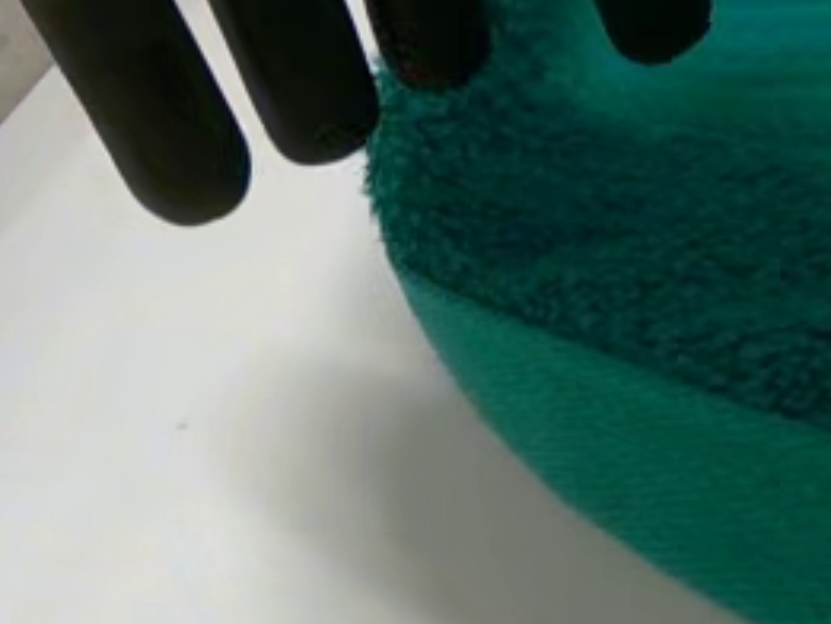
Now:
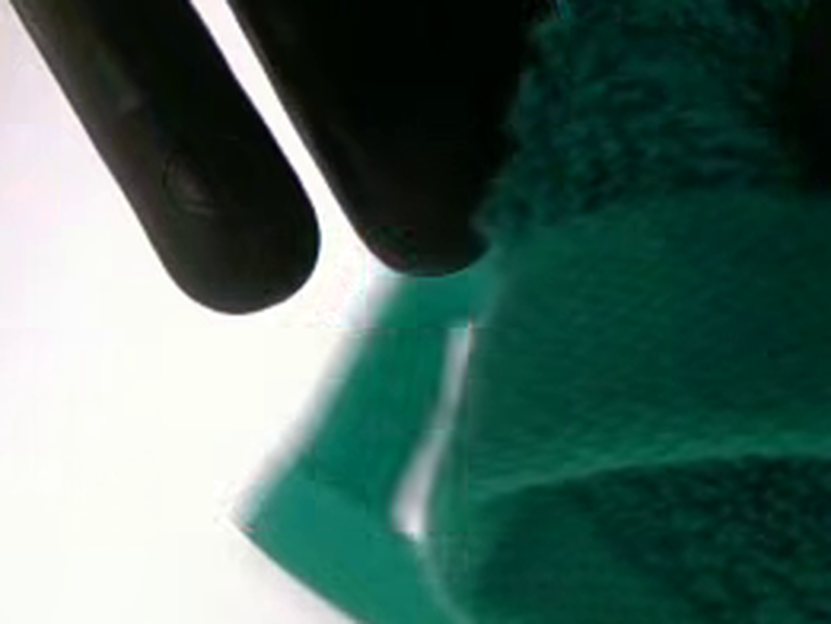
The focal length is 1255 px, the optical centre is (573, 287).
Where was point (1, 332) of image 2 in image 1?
out of view
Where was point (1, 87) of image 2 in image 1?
out of view
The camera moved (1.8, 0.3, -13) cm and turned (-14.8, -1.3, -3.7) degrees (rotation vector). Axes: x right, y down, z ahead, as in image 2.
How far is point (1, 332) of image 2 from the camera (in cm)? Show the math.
Same point in image 1: out of view, so can't triangulate
Estimated depth ~ 41.2 cm
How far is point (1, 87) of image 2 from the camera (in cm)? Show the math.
Same point in image 1: out of view, so can't triangulate
Estimated depth ~ 54.6 cm
